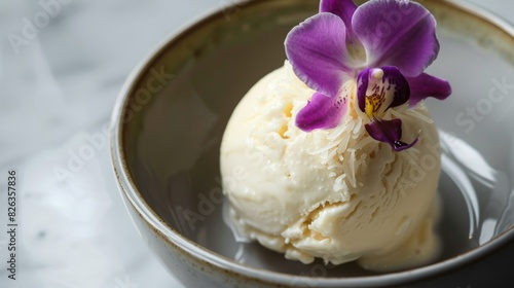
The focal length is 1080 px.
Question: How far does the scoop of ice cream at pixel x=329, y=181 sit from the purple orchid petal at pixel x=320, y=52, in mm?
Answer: The distance is about 36 mm.

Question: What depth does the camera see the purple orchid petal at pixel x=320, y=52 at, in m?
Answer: Estimated at 0.286 m.

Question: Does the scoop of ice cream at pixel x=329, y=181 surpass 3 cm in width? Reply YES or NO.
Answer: YES

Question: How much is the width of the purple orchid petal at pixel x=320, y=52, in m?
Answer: The purple orchid petal at pixel x=320, y=52: about 0.021 m.

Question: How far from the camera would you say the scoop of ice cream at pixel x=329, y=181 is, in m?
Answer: I'd estimate 0.297 m.

